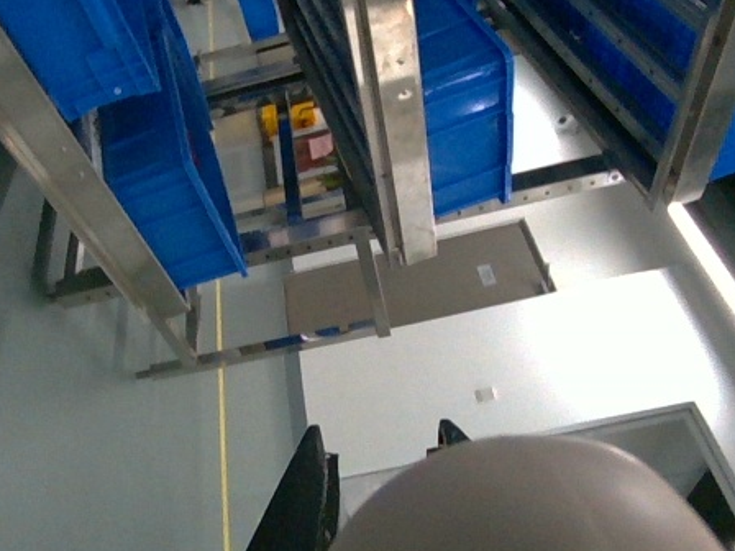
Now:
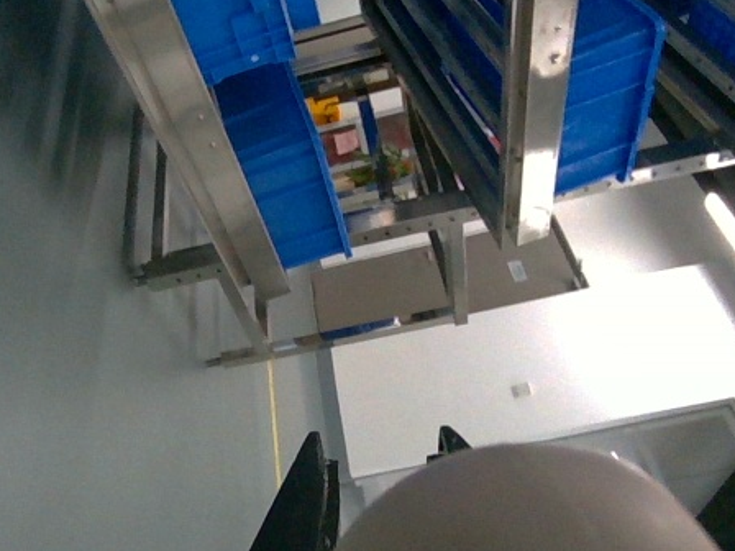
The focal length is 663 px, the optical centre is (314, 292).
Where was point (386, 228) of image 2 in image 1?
[287, 247]
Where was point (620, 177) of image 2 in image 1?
[502, 198]
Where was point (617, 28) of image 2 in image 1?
[471, 59]
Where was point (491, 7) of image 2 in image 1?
hidden
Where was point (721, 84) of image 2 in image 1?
[609, 105]
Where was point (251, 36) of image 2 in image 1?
[109, 71]
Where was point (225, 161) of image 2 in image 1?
[96, 189]
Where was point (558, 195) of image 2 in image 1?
[442, 216]
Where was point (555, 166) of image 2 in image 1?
[429, 189]
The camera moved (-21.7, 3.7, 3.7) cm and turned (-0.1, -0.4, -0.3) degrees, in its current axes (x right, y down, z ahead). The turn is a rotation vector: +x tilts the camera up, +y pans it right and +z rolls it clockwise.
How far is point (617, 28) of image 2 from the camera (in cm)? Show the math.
In image 1: (471, 59)
Lens distortion: small
Corrected for the turn = (471, 59) rotated by (0.1, 0.4, 0.3) degrees = (477, 58)
Shift in x = 477 − 617 = -140 px
Pixels from centre = 477 − 314 = 163 px
Depth = (focal length × move right − pixels from centre × move ahead) / shift = (663 × (-21.7) − 163 × 3.7) / (-140) = (-14387.1 − 603.1) / (-140) = -14990.2 / (-140) = 107.1 cm
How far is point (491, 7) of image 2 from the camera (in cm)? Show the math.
In image 1: hidden, so can't triangulate
Estimated depth ≈ 129.6 cm
